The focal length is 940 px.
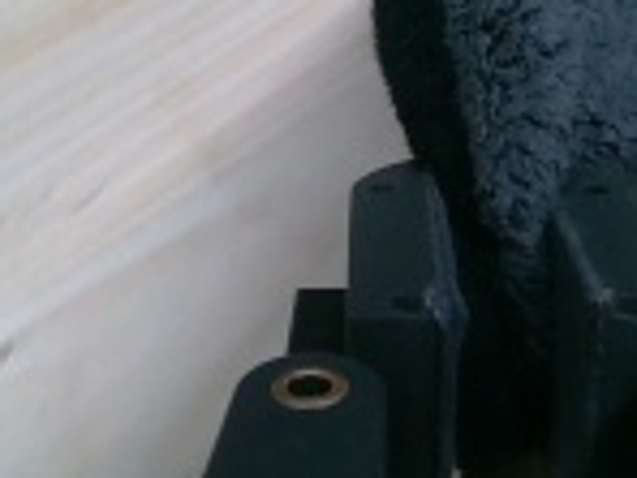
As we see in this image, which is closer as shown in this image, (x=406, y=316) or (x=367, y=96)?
(x=406, y=316)

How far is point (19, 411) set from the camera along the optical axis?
0.575 feet

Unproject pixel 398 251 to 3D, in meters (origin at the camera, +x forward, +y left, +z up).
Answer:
(0.088, -0.008, -0.001)

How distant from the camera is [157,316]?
185mm

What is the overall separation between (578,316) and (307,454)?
0.029m

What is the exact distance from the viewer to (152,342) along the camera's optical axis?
182mm

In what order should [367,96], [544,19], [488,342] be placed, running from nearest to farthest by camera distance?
1. [488,342]
2. [544,19]
3. [367,96]

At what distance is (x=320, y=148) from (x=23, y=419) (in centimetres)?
8.1

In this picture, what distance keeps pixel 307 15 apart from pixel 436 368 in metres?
0.162

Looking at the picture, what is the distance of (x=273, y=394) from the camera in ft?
0.234

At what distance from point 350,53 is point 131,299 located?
0.258 ft

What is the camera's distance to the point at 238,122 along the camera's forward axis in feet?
0.687

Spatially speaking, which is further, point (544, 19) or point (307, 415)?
point (544, 19)

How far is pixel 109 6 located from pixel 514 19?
5.08 inches

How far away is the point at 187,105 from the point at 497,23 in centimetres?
10.1

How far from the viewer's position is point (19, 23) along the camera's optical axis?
0.731 ft

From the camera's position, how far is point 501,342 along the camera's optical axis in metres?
0.097

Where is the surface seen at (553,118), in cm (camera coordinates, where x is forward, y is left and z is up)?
(11.7, -3.0, 1.5)

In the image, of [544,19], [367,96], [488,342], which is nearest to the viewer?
[488,342]

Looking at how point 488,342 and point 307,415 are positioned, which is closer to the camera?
point 307,415

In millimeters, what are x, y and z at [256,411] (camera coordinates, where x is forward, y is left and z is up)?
(69, 4, -12)

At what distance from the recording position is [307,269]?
19.1 cm

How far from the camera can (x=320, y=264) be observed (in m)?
0.192
